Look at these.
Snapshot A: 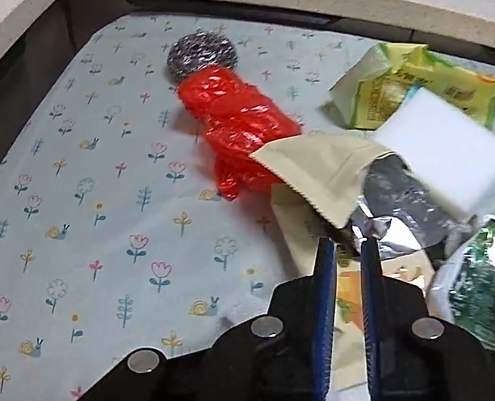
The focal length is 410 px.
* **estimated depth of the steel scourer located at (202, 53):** 404 mm
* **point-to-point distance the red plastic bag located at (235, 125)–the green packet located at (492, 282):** 220 mm
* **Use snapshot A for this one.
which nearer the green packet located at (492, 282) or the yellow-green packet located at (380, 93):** the green packet
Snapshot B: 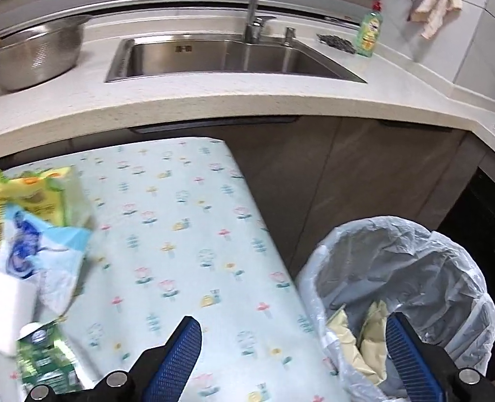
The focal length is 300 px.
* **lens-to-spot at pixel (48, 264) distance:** 226 mm
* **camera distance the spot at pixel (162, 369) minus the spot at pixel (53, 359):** -87 mm
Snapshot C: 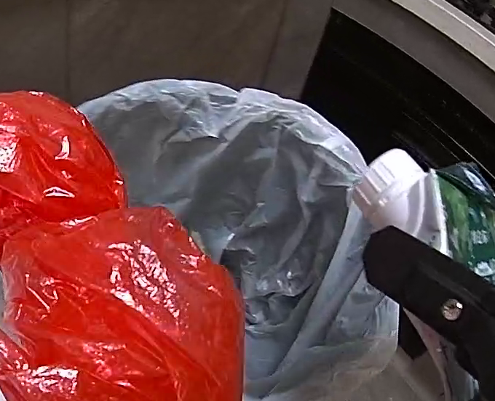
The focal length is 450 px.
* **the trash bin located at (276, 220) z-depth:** 402 mm
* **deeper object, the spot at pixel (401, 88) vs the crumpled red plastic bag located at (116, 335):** the spot at pixel (401, 88)
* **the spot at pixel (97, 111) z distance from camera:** 298 mm
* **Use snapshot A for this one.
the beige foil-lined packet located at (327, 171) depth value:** 240 mm
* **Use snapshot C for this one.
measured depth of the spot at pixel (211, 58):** 828 mm
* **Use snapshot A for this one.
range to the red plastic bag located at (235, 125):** 299 mm
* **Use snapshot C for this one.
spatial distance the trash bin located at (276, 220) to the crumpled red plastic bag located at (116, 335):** 322 mm
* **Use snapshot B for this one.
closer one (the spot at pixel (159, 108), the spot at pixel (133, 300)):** the spot at pixel (133, 300)
